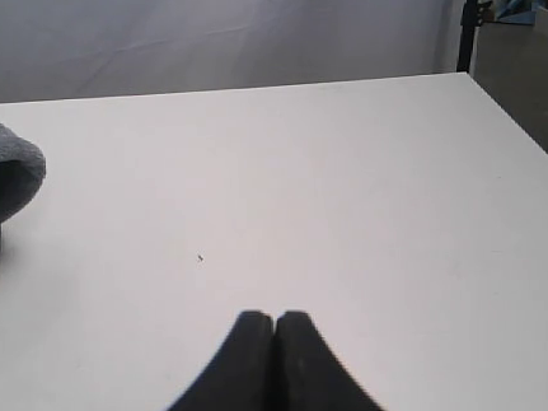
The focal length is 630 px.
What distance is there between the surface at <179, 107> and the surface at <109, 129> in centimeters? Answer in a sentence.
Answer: The distance from the surface at <179, 107> to the surface at <109, 129> is 7.9 centimetres.
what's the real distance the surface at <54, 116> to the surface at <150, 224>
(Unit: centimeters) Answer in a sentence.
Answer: A string stretched from the surface at <54, 116> to the surface at <150, 224> would measure 22.9 centimetres.
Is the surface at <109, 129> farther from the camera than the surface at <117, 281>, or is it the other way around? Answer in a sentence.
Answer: Between the surface at <109, 129> and the surface at <117, 281>, the greater distance from the camera belongs to the surface at <109, 129>.
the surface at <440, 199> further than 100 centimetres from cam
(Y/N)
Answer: N
